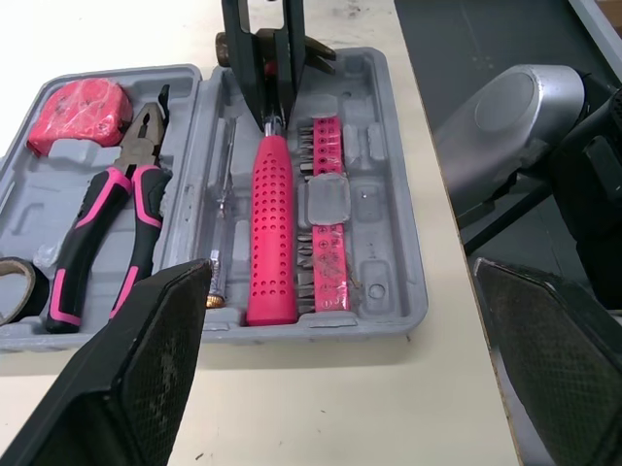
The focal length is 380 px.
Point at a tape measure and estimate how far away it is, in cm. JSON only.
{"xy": [84, 102], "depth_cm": 26.1}
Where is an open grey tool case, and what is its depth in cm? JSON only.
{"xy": [379, 205], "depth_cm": 21.1}
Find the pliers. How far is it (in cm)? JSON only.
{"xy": [106, 223], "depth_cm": 21.8}
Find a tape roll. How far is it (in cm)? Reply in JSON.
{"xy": [19, 281], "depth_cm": 20.6}
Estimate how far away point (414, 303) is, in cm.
17.4
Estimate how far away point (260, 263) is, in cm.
18.7
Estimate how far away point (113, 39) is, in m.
0.328
